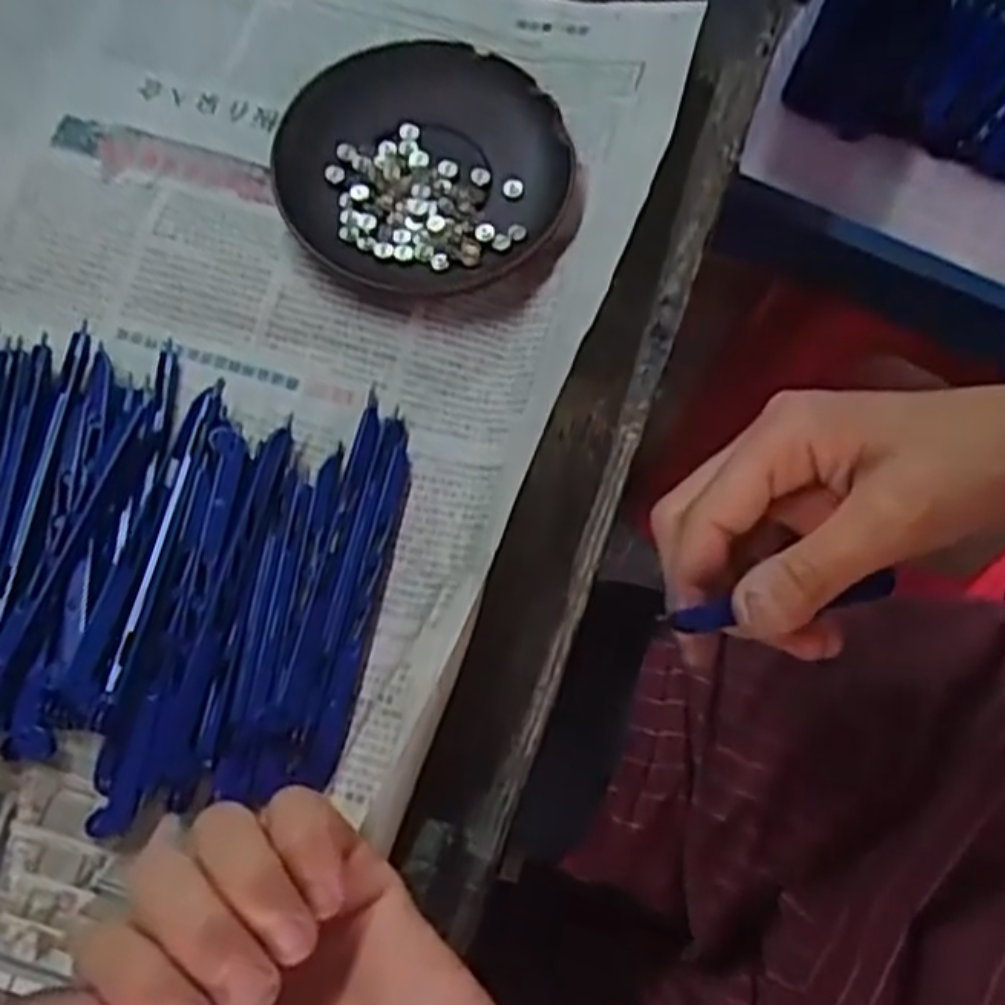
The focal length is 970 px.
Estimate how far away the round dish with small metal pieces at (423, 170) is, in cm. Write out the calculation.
Opposite edges: (270, 168), (576, 168)
True size ≈ 12.4 cm
Size in the image = 576 - 270 = 306 px
Depth = focal length * true size / size in the image = 970 * 12.4 / 306 = 39.3 cm
